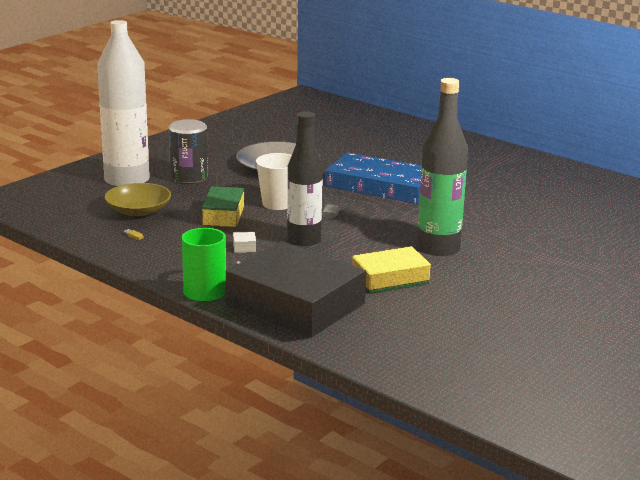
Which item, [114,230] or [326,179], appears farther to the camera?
[326,179]

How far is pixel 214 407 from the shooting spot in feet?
10.234

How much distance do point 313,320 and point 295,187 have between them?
333 mm

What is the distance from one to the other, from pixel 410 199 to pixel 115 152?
570mm

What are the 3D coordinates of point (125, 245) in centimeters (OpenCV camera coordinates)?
(-33.7, 1.0, 204.2)

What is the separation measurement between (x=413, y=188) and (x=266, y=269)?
48.8cm

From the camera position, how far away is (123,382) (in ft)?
10.571

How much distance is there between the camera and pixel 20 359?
10.895 feet

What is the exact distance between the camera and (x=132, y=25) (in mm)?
6602

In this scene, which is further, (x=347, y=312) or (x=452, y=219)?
(x=452, y=219)

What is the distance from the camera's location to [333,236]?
209.3 cm

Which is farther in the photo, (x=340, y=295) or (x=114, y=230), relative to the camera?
(x=114, y=230)

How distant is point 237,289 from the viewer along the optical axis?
5.995 ft

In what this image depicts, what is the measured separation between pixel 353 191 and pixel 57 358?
1.391 meters

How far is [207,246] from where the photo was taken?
1824mm

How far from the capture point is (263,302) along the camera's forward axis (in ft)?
5.911

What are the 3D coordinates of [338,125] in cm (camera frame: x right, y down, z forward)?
(4.1, -25.5, 262.6)
